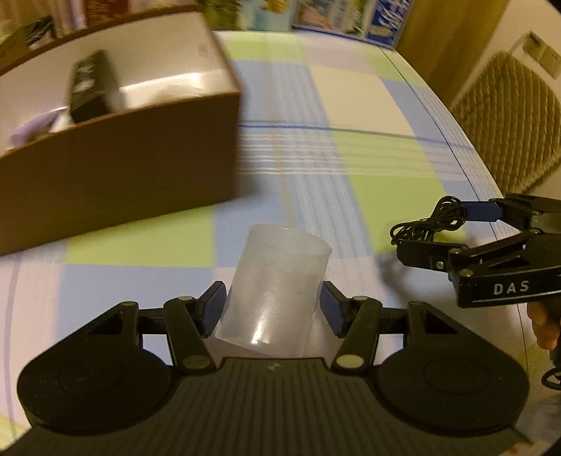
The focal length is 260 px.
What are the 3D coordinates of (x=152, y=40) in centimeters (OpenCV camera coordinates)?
(-16.8, -24.7, 25.0)

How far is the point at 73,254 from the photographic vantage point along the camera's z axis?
0.176 metres

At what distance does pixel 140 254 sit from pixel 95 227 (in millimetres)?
53

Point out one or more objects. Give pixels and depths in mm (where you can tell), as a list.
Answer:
- checked tablecloth [350, 105]: 342 mm
- brown open box [121, 168]: 149 mm
- wicker chair [509, 122]
- translucent plastic cup [280, 266]: 135 mm
- cable [434, 219]

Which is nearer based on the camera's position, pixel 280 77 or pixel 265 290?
pixel 265 290

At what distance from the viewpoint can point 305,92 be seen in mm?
339

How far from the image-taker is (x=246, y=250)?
0.484ft

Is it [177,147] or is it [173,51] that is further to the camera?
[173,51]

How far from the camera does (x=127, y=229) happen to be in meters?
0.199

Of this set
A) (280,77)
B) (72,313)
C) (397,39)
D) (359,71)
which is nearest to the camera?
(72,313)

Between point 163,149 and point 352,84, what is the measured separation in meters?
0.354

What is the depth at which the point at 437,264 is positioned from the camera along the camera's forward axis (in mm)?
146

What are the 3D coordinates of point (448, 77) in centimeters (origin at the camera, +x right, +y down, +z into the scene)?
(62.9, -55.1, 70.4)

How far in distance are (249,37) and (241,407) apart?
0.557m

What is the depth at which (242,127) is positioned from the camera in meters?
0.282

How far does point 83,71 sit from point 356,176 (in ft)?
1.074

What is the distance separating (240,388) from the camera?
5.1cm

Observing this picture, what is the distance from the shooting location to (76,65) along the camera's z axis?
19.2 cm
